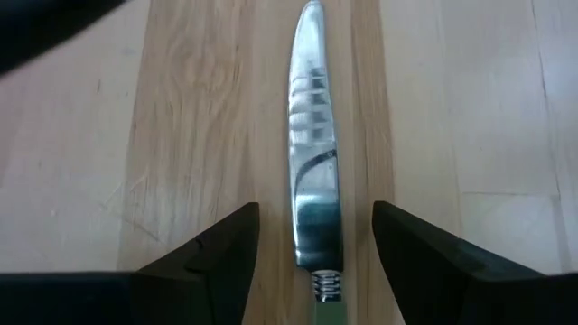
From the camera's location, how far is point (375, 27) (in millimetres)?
136

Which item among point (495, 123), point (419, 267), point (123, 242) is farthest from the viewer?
point (495, 123)

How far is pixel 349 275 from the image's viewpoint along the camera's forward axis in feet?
0.368

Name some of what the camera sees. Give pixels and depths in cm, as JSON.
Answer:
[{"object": "slim knife", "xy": [314, 135], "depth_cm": 11.4}]

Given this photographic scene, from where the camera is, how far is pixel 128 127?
0.116 m

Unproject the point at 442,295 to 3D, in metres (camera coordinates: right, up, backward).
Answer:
(0.034, -0.029, -0.065)

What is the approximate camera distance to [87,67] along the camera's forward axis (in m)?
0.120

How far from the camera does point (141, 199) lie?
11.1 centimetres

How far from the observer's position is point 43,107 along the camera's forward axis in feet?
0.376

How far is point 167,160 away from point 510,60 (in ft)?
0.536

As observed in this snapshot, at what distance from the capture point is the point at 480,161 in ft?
0.416

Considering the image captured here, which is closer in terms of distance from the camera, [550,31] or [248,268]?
[248,268]

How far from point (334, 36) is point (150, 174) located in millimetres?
99

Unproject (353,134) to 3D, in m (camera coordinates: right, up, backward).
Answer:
(0.026, 0.013, -0.124)

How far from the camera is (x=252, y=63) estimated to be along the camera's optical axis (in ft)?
0.415

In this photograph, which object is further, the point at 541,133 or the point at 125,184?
the point at 541,133

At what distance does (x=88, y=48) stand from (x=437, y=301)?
154 millimetres

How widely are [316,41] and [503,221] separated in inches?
4.31
